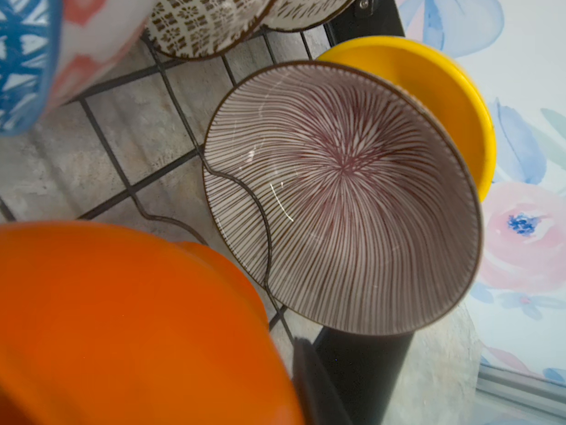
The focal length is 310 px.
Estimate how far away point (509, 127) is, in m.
0.284
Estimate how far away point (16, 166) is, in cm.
11.4
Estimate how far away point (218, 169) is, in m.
0.156
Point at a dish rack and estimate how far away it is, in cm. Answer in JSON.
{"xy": [361, 359], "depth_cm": 15.2}
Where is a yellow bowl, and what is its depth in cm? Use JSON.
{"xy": [398, 59], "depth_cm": 14.3}
